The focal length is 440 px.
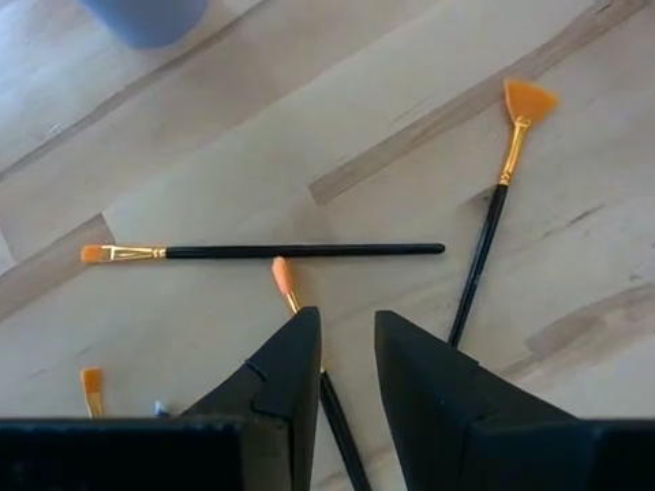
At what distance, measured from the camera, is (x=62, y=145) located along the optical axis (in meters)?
0.222

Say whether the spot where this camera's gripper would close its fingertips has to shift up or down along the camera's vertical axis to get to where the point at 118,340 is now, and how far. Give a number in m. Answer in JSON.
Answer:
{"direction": "down", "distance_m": 0.026}

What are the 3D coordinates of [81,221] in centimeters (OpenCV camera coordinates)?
(-12.5, -1.2, 21.7)

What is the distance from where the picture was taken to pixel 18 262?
217mm

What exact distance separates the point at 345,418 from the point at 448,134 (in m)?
0.138

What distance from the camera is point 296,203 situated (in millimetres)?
209

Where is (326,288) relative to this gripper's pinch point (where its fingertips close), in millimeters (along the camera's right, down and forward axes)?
(-5, 0, 95)

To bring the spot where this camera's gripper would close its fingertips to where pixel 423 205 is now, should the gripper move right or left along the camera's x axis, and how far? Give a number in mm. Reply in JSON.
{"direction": "right", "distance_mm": 39}

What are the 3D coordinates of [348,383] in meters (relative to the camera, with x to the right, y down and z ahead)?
(0.009, 0.063, 0.199)

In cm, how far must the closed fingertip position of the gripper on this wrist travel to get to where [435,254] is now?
10.4

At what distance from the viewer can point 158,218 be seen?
0.702 feet

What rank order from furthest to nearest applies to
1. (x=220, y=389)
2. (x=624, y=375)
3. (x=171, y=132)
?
(x=171, y=132) > (x=624, y=375) > (x=220, y=389)

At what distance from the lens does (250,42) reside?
0.720 ft

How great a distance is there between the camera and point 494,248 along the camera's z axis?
201mm

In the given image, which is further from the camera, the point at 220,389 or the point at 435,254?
the point at 435,254

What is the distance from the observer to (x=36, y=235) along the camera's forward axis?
21.8cm

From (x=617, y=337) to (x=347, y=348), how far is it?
4.56 inches

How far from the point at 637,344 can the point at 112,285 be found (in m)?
0.240

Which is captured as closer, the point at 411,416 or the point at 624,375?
the point at 411,416

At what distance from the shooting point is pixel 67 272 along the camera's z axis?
215mm

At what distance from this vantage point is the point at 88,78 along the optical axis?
224mm

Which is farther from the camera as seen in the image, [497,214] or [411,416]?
[497,214]

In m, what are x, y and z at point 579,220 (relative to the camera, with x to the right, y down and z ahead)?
(0.111, -0.011, 0.199)

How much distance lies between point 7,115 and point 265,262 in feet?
0.532

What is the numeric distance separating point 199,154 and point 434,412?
18.1 cm

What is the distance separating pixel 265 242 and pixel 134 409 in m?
0.102

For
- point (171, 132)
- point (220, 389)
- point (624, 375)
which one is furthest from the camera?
point (171, 132)
